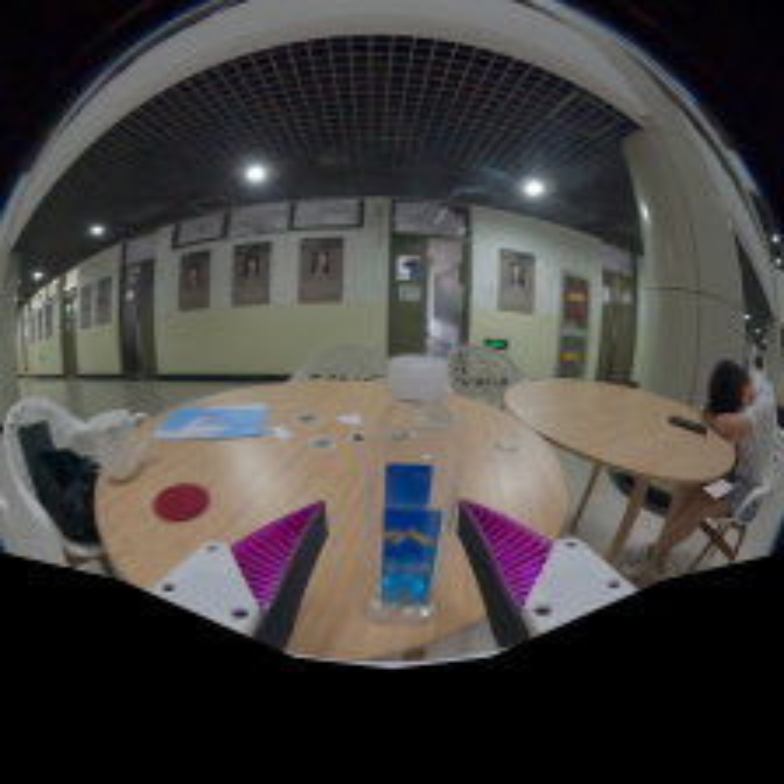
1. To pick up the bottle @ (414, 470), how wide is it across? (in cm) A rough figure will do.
About 5 cm
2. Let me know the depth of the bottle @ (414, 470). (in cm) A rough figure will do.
About 17 cm
